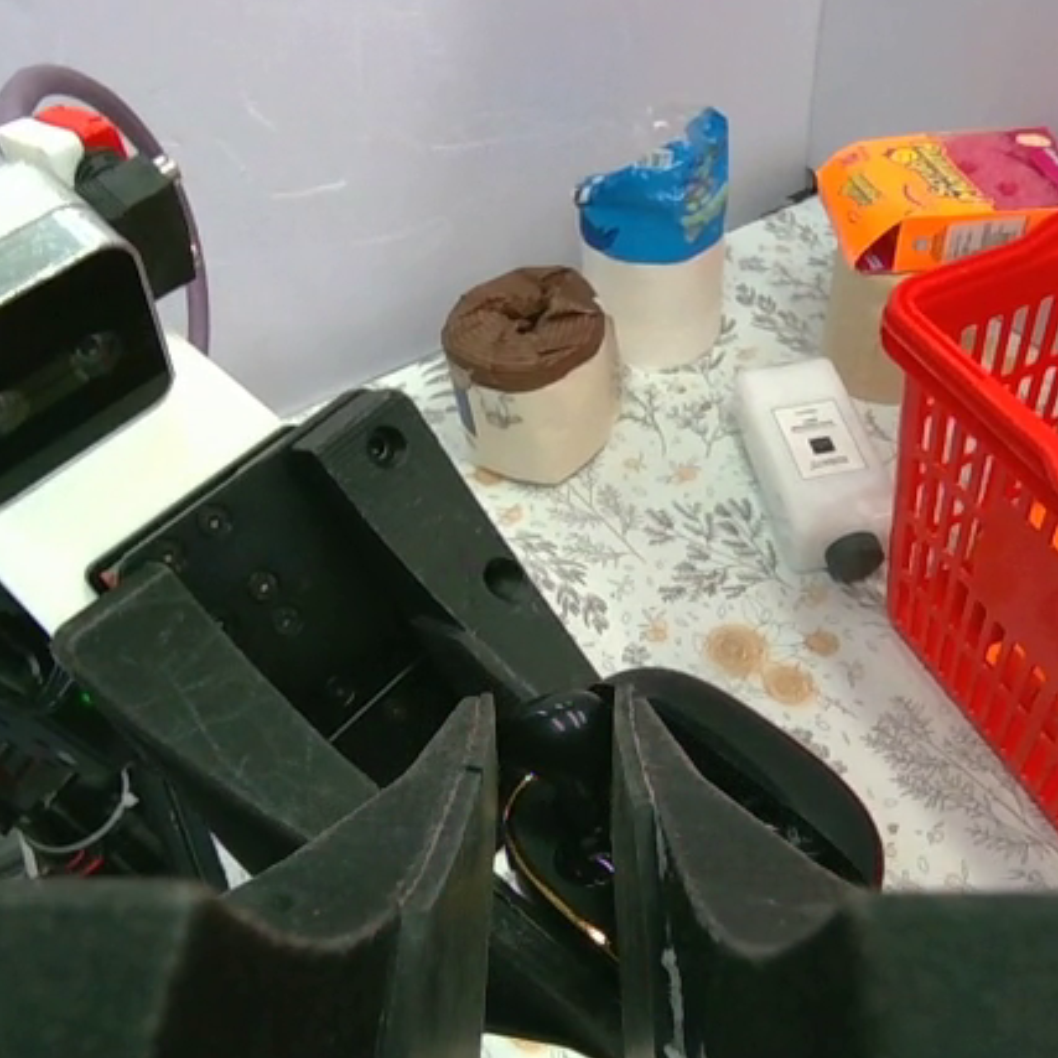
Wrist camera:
Let's figure out how wide the lid @ 529,323 is.
(A) 5.1 cm (B) 11.0 cm (C) 23.7 cm (D) 51.3 cm
(B) 11.0 cm

